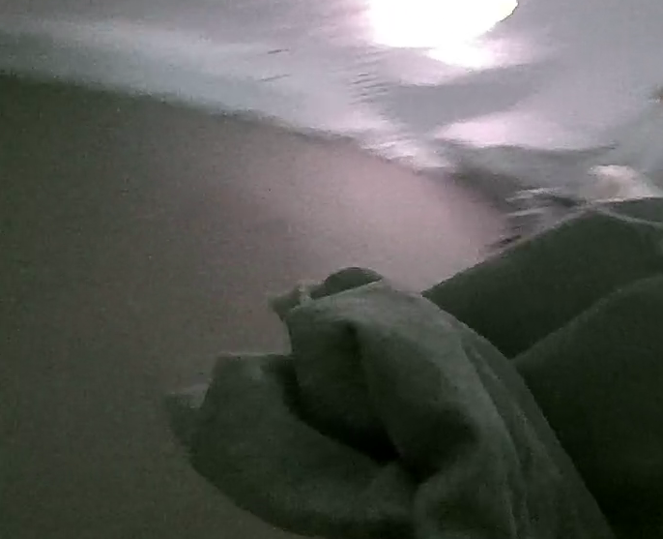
<question>So how far away from us is the grey-green knitted sock at pixel (408, 430) in this picture?
a) 18 millimetres b) 66 millimetres c) 35 millimetres d) 126 millimetres</question>
<answer>d) 126 millimetres</answer>
<question>So how far away from us is the spot at (293, 183) in this picture?
a) 580 millimetres b) 1133 millimetres</question>
<answer>a) 580 millimetres</answer>
<question>So how far away from us is the spot at (400, 120) in this picture?
a) 714 millimetres b) 362 millimetres c) 1408 millimetres</question>
<answer>a) 714 millimetres</answer>
